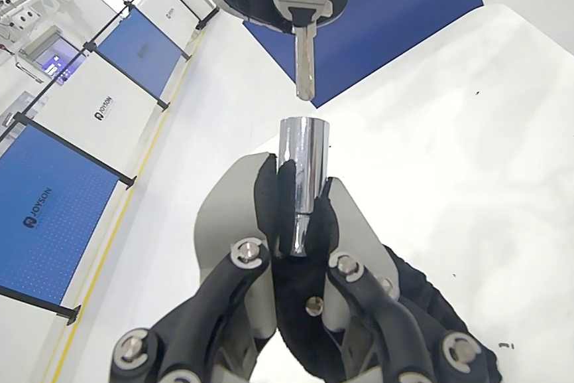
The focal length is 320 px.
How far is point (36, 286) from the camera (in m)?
2.48
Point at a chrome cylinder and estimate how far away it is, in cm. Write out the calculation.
Pixel: (305, 137)
Edges: (296, 255), (305, 116)
Span in the image = √((305 - 296)² + (255 - 116)²) = 139 px
Real span ≈ 5.0 cm
Distance = focal length · real span / span in the image = 320 · 5.0 / 139 = 11.5 cm
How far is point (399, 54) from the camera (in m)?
0.67
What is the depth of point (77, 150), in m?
3.13
